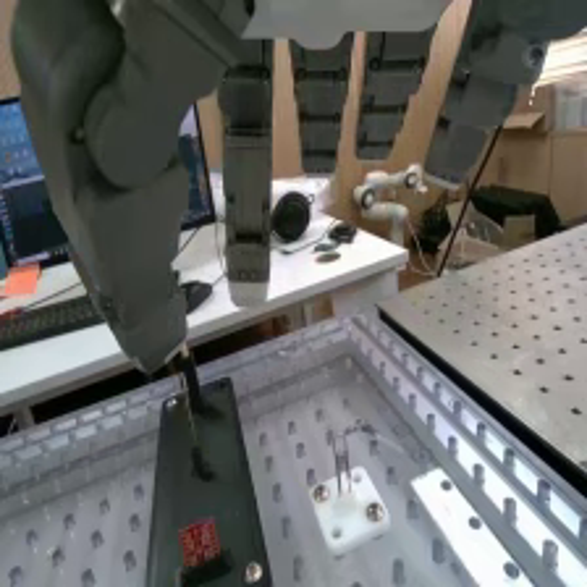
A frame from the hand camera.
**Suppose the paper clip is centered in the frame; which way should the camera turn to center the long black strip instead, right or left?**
left

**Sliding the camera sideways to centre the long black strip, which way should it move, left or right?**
left

